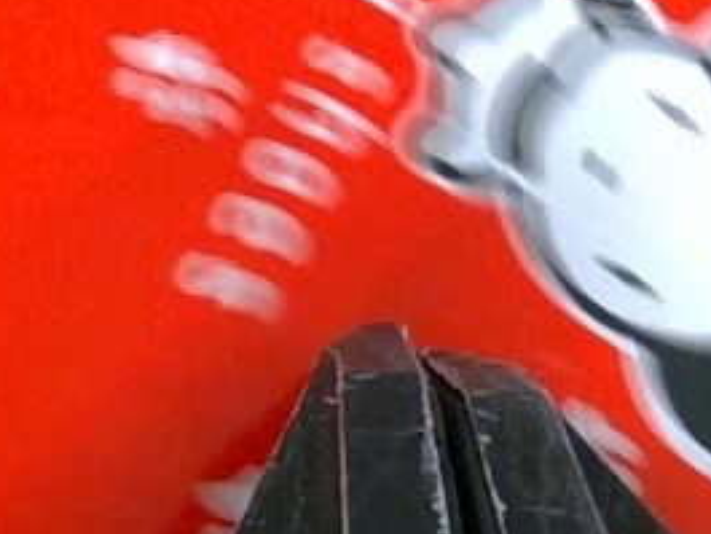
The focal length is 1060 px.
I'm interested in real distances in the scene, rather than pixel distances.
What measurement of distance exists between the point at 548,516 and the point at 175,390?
47mm

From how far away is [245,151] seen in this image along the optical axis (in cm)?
11.5

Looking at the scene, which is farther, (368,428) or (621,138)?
(621,138)

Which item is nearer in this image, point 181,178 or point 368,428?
point 368,428

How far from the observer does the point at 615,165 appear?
12.9 centimetres

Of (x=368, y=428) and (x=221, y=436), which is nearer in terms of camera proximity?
(x=368, y=428)

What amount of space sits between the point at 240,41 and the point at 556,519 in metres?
0.071

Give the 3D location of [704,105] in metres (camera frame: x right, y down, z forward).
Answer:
(0.044, -0.020, 0.136)

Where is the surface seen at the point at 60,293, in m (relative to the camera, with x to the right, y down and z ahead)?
(-0.029, 0.003, 0.104)

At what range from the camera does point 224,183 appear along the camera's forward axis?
0.113 metres

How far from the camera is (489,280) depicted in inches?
4.67

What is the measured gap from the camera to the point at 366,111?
12.2cm

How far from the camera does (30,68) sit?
4.41 inches

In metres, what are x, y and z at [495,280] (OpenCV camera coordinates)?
(0.016, 0.002, 0.119)

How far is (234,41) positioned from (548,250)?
0.139 feet

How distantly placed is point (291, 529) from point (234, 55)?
0.211ft

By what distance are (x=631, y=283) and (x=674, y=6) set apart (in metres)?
0.041

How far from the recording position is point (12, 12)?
0.114 meters

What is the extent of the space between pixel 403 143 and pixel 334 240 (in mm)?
15

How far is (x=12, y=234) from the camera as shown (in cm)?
10.5

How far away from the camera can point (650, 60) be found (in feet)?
0.449
